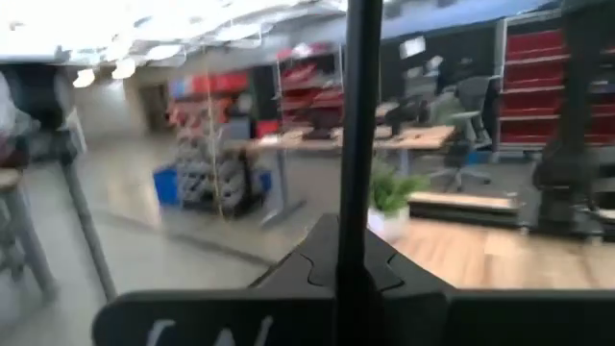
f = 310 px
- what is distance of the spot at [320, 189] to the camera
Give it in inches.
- About 151.3 in.
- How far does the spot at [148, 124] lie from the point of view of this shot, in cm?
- About 396.9 cm.
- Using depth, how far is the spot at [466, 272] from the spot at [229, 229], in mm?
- About 2739 mm.
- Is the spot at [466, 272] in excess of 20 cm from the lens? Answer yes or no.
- Yes.
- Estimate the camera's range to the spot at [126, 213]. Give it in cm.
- About 374.2 cm.
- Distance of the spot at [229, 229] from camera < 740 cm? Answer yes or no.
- Yes.
